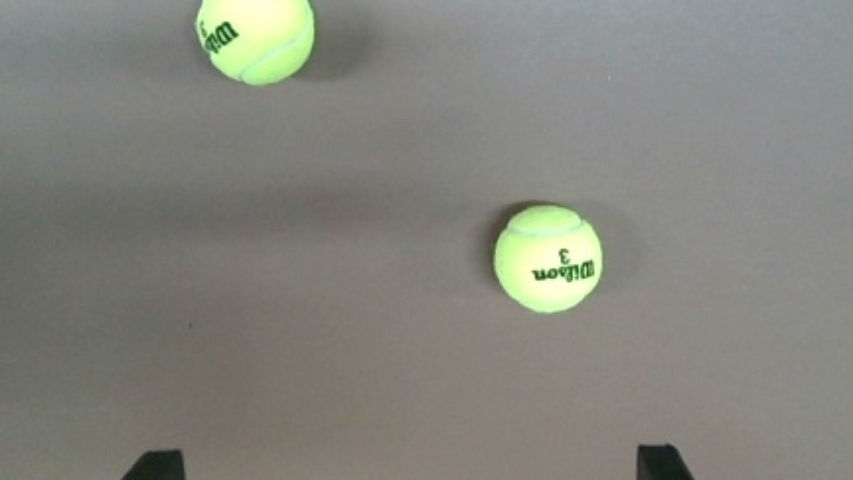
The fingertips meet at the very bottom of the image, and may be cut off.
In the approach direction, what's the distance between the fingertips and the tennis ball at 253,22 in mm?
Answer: 277 mm
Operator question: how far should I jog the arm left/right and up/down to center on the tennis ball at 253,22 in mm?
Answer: 103 mm to the left, 118 mm up
